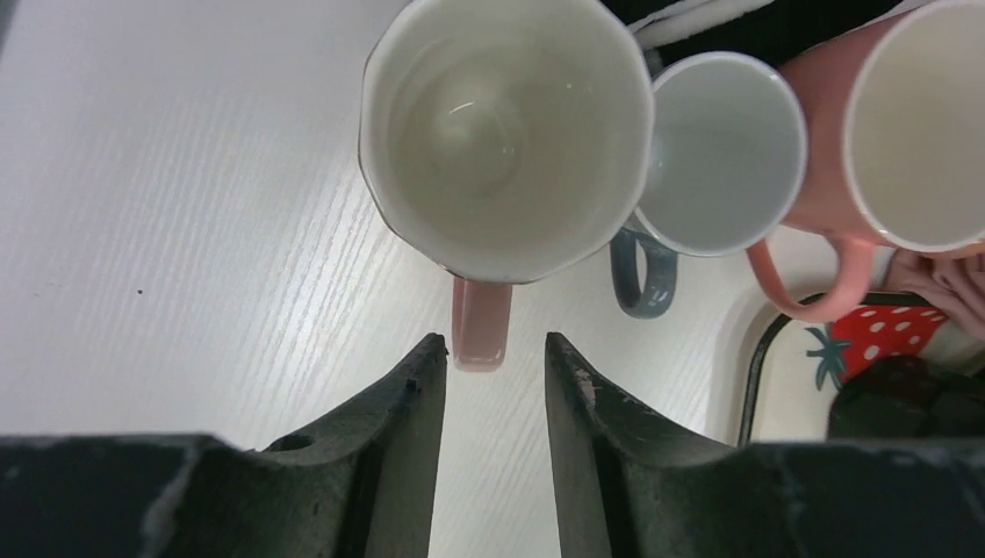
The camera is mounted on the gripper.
[request] would 2.2 in of forward travel leave the gripper short of the pink mug @ (888, 84)
Yes or no?
[reply] yes
[request] would 1 in of forward travel leave the gripper short of the strawberry-printed white tray @ (812, 355)
Yes or no?
[reply] yes
[request] From the jaws, how far left or right is the strawberry-printed white tray @ (812, 355)? [inches]
[reply] The TCP must translate sideways to align with the strawberry-printed white tray @ (812, 355), by 7.2 in right.
